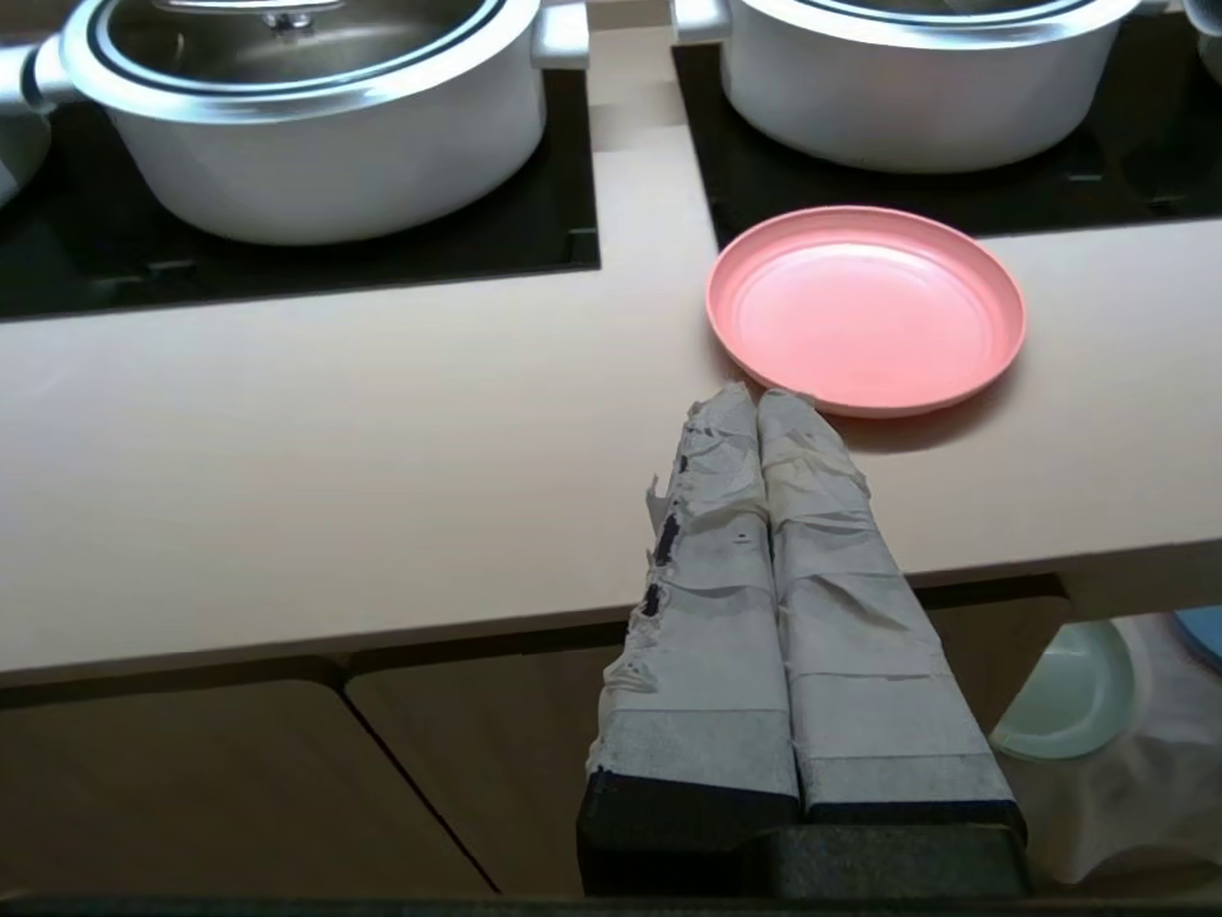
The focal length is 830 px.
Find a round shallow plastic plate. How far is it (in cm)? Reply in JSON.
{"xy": [1067, 715], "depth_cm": 79.1}
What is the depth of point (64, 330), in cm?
54.8
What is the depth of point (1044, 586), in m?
0.448
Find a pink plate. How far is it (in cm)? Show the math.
Location: (863, 301)
Endpoints: (708, 312), (1024, 312)
Span in pixels = 1024 − 708 = 316 px
Actual span ≈ 19.3 cm
Distance = focal length × actual span / span in pixels = 830 × 19.3 / 316 = 50.7 cm
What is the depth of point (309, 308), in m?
0.557
